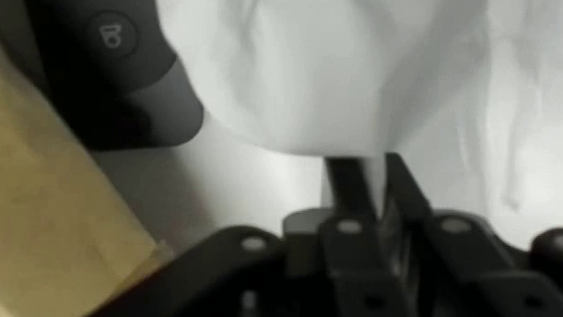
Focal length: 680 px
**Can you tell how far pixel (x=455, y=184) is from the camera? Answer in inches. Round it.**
9 inches

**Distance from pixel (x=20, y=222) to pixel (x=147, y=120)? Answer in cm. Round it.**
6 centimeters

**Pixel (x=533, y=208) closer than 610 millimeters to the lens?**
Yes

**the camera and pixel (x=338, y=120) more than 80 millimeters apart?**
Yes

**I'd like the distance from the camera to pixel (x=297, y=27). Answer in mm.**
142 millimeters

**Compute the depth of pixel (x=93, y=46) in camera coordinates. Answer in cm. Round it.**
19 centimeters

